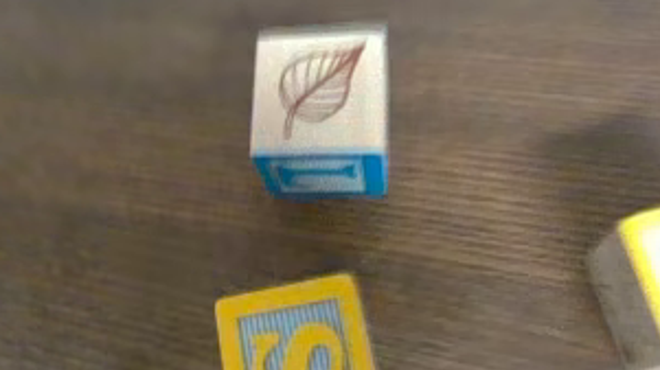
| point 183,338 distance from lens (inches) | 7.2 |
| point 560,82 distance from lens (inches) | 7.7 |
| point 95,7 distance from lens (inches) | 8.6 |
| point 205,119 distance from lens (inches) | 8.0 |
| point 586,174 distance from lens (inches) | 7.4 |
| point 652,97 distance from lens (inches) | 7.6 |
